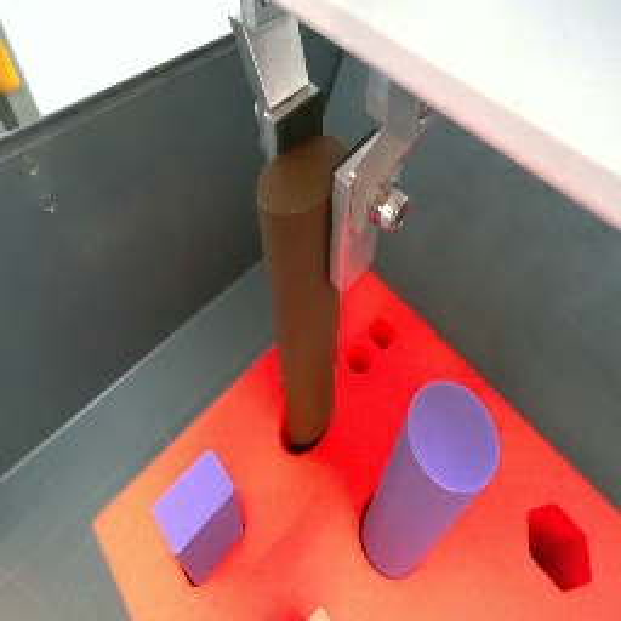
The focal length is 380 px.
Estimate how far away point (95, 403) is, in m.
0.300
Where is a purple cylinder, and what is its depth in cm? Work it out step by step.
Position in the image: (445, 452)
Edges: (388, 466), (468, 499)
Size in pixels = sqrt((468 - 388)^2 + (499 - 466)^2) = 87 px
True size ≈ 3.3 cm
Depth = focal length * true size / size in pixels = 380 * 3.3 / 87 = 14.4 cm
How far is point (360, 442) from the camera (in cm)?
24.0
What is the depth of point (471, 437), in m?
0.134
